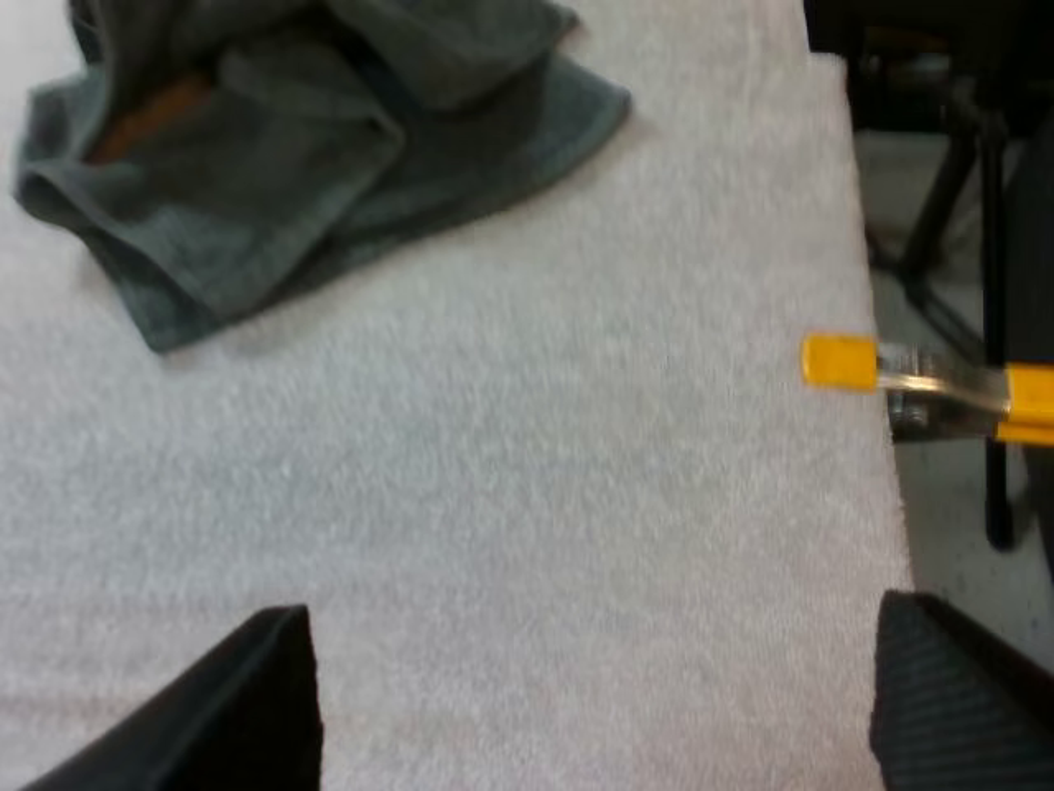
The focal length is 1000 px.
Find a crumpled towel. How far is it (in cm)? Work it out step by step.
Location: (282, 149)
Opposite edges: (17, 176), (565, 176)
Span in pixels = 565 - 17 = 548 px
True span ≈ 25.3 cm
Depth = focal length × true span / span in pixels = 1000 × 25.3 / 548 = 46.2 cm
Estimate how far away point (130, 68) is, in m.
0.463
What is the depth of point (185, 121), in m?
0.492
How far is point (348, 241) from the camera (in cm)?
47.7
